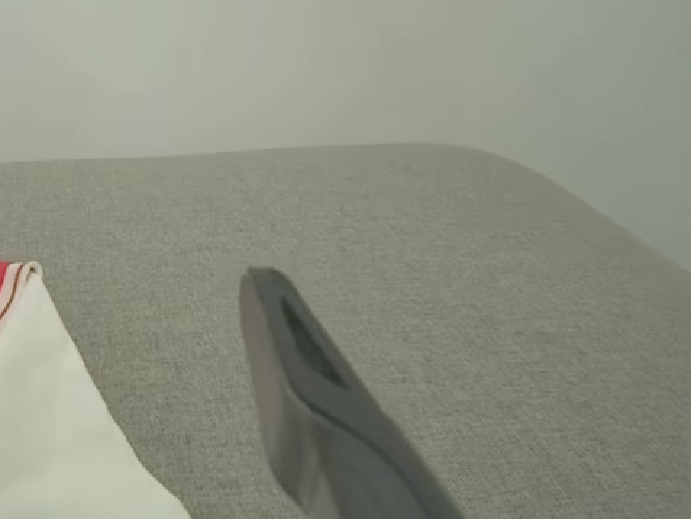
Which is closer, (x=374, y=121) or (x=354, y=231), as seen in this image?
(x=354, y=231)

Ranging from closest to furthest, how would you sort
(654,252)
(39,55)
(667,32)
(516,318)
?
(516,318)
(654,252)
(39,55)
(667,32)

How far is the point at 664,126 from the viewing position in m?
0.801

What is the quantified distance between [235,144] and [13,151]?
0.202 metres

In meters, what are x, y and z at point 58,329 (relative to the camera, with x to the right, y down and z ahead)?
(-0.102, 0.025, 0.242)

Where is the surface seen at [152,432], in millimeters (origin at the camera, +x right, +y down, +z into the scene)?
(-63, 59, 234)

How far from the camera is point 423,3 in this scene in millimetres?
660

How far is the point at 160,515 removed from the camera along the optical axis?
0.668ft

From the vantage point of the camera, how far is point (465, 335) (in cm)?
31.9

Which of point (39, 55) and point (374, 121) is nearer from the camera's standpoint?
point (39, 55)

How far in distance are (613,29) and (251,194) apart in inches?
18.33

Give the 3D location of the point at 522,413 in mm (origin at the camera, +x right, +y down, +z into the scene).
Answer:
(61, 55, 282)

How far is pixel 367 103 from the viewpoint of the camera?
2.236ft

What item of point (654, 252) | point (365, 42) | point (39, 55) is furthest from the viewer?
point (365, 42)

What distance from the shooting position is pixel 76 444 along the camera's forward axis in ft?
0.704

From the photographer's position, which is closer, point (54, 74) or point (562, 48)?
point (54, 74)

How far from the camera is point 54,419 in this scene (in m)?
0.218

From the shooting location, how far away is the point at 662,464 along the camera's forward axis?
274 millimetres

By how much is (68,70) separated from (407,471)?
575 millimetres

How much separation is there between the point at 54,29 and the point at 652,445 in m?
0.504

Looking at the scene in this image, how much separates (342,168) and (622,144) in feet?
1.372

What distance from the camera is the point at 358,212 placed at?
40.8cm

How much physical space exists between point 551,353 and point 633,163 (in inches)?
21.36
